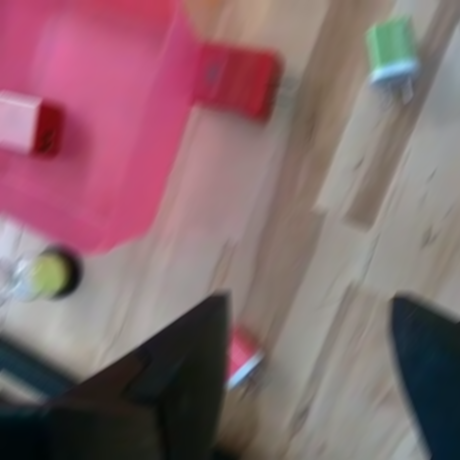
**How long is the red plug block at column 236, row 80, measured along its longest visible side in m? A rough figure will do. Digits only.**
0.07

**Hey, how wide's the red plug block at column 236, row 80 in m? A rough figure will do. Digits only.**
0.04

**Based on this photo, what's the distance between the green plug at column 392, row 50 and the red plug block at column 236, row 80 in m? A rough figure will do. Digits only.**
0.11

